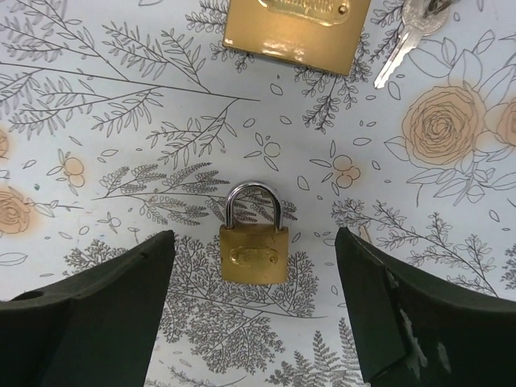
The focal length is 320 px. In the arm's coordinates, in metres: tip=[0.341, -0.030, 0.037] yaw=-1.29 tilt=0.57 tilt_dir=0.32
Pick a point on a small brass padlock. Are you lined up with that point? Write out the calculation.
Small brass padlock: pixel (253, 247)
Going straight down, the gripper lands at: (256, 220)
Offset right in the image ≈ -0.001 m
Offset up in the image ≈ -0.012 m
Image right, in the arm's axes = (cos(yaw), sin(yaw)) = (cos(-1.29), sin(-1.29)) = (0.277, -0.961)
Image up, in the arm's axes = (-sin(yaw), cos(yaw)) = (0.961, 0.277)
Move = offset right × image right + offset up × image up = -0.001 × (0.277, -0.961) + (-0.012) × (0.961, 0.277) = (-0.012, -0.002) m
New position = tip + move = (0.341, -0.030) + (-0.012, -0.002) = (0.329, -0.032) m
Distance to move = √((-0.012)² + (-0.002)²) = 0.012 m
Lined up (within 0.02 m)? 0.012 < 0.02, so yes
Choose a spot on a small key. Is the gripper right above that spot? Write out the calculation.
Small key: pixel (420, 23)
Going straight down, the gripper lands at: (256, 220)
Offset right in the image ≈ 0.074 m
Offset up in the image ≈ 0.095 m
Image right, in the arm's axes = (cos(yaw), sin(yaw)) = (cos(-1.29), sin(-1.29)) = (0.277, -0.961)
Image up, in the arm's axes = (-sin(yaw), cos(yaw)) = (0.961, 0.277)
Move = offset right × image right + offset up × image up = 0.074 × (0.277, -0.961) + 0.095 × (0.961, 0.277) = (0.112, -0.045) m
New position = tip + move = (0.341, -0.030) + (0.112, -0.045) = (0.453, -0.075) m
Distance to move = √(0.112² + (-0.045)²) = 0.121 m
Lined up (within 0.02 m)? 0.121 ≥ 0.02, so no
